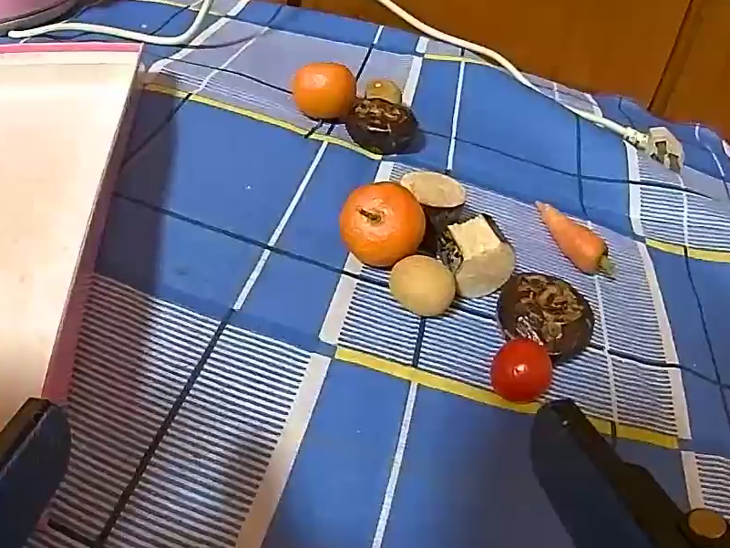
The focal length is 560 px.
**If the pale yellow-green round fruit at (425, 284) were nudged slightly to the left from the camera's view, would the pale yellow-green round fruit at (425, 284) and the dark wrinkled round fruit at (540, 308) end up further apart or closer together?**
Further apart

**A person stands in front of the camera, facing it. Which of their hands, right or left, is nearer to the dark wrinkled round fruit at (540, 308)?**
Left

